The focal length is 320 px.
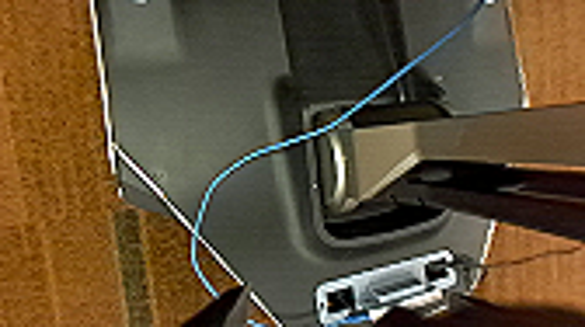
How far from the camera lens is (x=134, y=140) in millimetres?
365

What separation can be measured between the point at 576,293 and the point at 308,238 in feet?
3.867

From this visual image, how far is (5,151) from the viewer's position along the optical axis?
579mm

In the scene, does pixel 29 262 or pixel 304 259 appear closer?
pixel 304 259

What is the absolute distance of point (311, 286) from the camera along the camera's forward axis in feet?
1.373

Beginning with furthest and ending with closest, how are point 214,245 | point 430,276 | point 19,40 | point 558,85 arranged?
point 558,85 > point 19,40 > point 430,276 > point 214,245

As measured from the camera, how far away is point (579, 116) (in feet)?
0.516

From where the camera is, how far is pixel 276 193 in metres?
0.398

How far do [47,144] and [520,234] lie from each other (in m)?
1.250

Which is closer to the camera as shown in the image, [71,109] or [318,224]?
[318,224]

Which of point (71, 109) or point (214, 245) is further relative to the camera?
point (71, 109)

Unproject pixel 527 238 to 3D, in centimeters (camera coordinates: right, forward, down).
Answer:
(73.0, 97.9, 23.2)

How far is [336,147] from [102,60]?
0.928 ft

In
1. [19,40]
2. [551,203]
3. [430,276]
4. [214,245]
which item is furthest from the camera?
[19,40]

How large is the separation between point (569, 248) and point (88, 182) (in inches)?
54.65

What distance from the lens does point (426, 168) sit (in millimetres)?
274

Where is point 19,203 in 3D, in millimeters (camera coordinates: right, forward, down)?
(-511, 590, 75)

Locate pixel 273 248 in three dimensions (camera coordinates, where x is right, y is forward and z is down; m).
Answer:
(-0.024, 0.401, 0.108)

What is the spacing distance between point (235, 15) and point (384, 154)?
26.3 cm

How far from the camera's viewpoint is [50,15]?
589 mm

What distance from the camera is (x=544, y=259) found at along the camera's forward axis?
3.300ft

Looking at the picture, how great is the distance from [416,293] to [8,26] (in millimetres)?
824

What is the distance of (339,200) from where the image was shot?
353 millimetres
